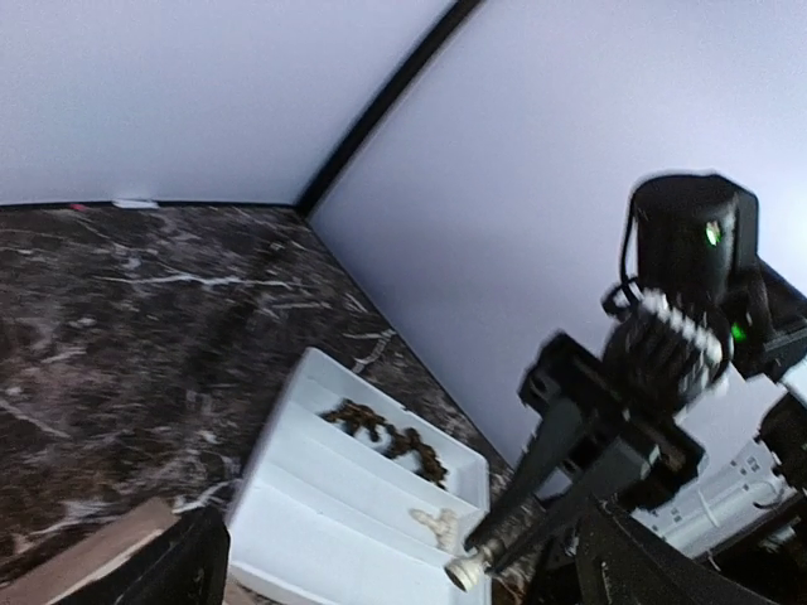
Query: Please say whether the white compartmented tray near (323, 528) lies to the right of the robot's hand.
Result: No.
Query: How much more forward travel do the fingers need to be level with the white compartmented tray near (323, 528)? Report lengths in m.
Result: 0.186
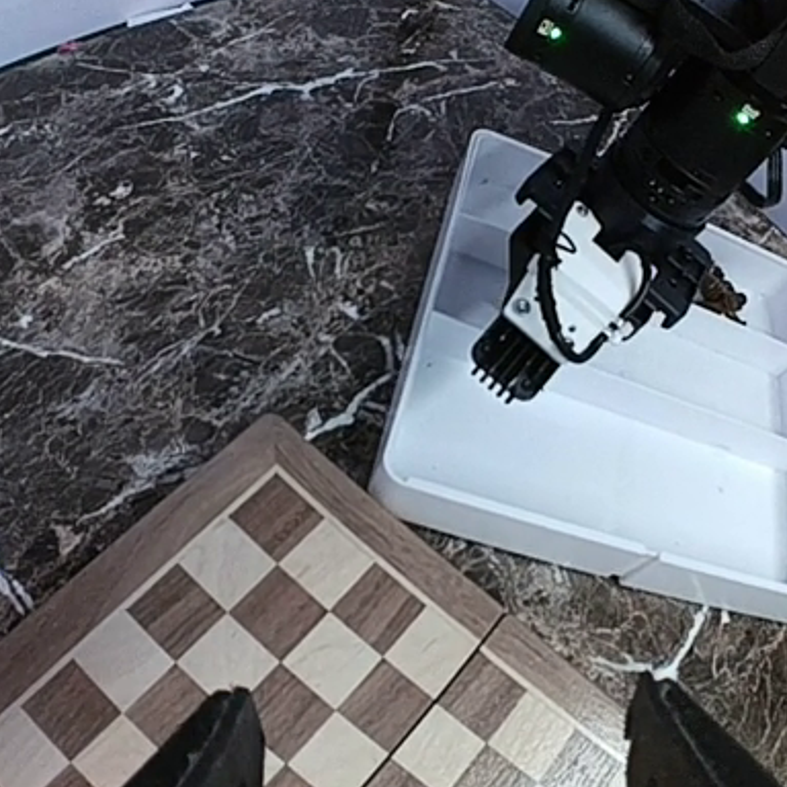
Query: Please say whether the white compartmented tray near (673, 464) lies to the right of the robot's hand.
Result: Yes.
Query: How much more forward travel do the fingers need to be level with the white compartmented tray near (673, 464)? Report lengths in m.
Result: 0.274
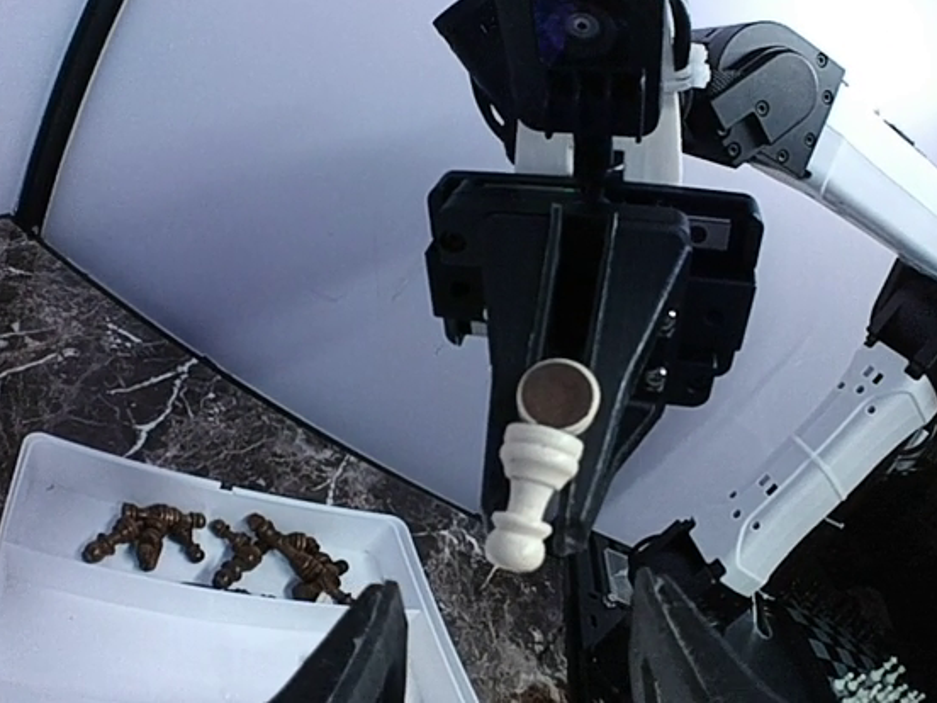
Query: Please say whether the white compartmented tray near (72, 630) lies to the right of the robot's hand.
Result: No.
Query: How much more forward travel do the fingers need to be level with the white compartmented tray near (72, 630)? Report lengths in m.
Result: 0.060
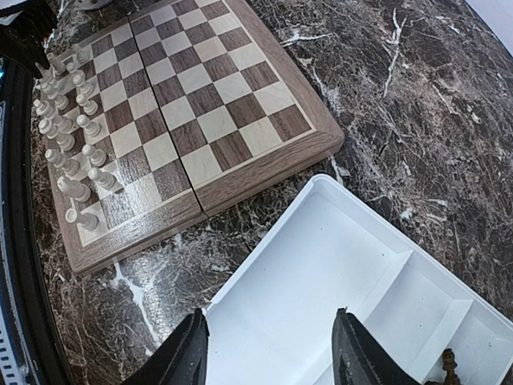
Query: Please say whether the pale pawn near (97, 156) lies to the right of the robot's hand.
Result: No.
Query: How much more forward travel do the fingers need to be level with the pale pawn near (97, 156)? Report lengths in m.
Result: 0.170
